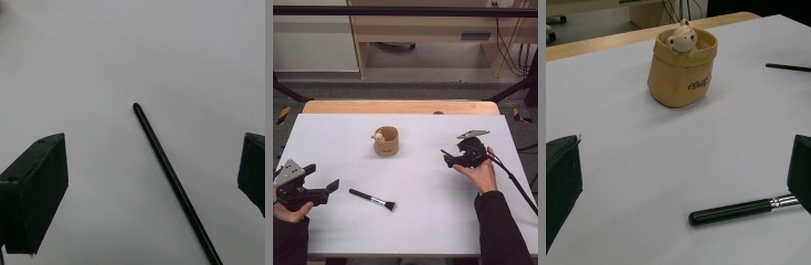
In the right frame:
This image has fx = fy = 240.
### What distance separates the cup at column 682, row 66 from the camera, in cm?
27.2 centimetres.

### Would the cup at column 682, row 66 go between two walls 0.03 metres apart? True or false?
False.

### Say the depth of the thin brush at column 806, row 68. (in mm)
413 millimetres.

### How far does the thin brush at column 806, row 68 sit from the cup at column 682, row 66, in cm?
27.1 centimetres.

